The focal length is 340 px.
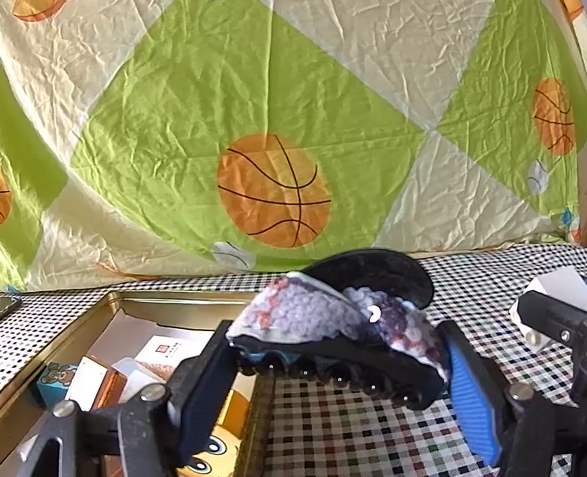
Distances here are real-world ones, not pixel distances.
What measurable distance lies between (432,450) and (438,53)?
51.8cm

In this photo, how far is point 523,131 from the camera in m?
0.471

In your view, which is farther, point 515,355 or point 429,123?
point 429,123

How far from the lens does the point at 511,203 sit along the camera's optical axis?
49.9cm

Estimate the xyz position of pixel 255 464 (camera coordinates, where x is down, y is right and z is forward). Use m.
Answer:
(0.126, -0.025, 0.155)

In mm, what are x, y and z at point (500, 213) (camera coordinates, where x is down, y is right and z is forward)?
(-45, 359, 501)

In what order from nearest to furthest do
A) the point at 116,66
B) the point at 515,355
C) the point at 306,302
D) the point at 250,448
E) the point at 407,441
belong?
the point at 306,302 → the point at 250,448 → the point at 407,441 → the point at 515,355 → the point at 116,66

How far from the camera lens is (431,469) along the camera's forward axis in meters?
0.158

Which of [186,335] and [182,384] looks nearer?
[182,384]

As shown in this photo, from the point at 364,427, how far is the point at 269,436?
6.8cm

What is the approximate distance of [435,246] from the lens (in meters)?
0.510

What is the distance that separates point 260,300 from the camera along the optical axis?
105 millimetres

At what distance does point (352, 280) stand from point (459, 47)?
51.8 cm

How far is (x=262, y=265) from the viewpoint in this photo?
0.497m

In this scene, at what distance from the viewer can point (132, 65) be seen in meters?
0.375

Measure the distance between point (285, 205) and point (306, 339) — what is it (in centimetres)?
36.7

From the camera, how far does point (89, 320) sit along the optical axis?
290mm

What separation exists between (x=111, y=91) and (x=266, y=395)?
16.74 inches

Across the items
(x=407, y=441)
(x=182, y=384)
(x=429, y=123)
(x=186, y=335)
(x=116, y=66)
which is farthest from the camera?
(x=429, y=123)

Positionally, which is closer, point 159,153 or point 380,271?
point 380,271

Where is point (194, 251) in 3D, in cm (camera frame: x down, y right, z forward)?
(1.9, -14.7, 47.7)

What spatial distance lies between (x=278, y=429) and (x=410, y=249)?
37.6 cm

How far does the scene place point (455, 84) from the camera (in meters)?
0.440
